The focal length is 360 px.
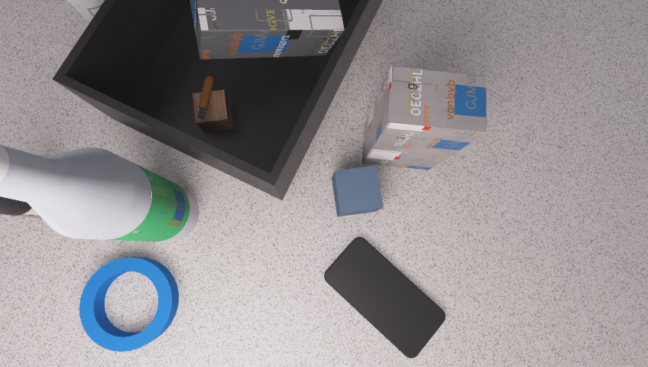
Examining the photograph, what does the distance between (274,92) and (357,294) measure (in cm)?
29.6

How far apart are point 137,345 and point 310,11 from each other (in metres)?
0.436

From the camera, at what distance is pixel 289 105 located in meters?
0.513

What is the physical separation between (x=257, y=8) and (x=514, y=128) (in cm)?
38.7

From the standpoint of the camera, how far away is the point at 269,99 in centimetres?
51.3

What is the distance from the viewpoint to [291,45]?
17.10 inches

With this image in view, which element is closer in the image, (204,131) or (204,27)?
(204,27)

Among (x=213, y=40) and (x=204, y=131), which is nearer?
(x=213, y=40)

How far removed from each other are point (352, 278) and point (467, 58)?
0.361m

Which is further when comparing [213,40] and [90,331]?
[90,331]

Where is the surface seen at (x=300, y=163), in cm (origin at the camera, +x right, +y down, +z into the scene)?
(-3.2, -2.8, 49.8)

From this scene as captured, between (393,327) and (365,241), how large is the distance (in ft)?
0.367

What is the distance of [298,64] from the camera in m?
0.524

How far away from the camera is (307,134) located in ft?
1.422

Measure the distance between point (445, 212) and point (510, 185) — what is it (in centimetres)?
10.3

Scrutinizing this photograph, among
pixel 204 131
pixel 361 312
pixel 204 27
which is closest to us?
pixel 204 27

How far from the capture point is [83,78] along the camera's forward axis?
0.410 metres

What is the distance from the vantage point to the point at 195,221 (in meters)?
0.473

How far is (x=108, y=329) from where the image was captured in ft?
1.442

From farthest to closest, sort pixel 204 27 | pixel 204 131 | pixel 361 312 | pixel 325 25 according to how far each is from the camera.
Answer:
1. pixel 204 131
2. pixel 361 312
3. pixel 325 25
4. pixel 204 27

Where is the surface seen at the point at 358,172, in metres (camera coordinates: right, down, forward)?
(0.043, -0.014, 0.449)

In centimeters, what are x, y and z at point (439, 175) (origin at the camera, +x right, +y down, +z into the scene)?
(16.0, -1.1, 50.8)

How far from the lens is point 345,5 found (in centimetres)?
54.3
